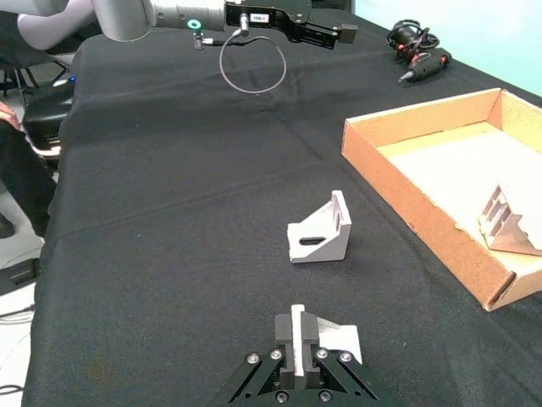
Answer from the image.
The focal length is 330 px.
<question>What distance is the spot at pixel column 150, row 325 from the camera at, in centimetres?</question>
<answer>Its depth is about 21.9 centimetres.</answer>
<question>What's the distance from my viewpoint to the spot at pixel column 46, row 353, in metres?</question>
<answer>The spot at pixel column 46, row 353 sits about 0.207 metres away.</answer>
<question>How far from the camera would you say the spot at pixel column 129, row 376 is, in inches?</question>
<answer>Depth: 7.7 inches.</answer>
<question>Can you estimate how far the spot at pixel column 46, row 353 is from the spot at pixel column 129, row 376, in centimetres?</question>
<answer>Roughly 5.9 centimetres in a straight line.</answer>
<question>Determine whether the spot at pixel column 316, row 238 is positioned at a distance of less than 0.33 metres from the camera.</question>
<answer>Yes</answer>
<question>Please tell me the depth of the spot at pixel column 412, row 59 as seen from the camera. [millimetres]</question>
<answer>I'd estimate 522 millimetres.</answer>
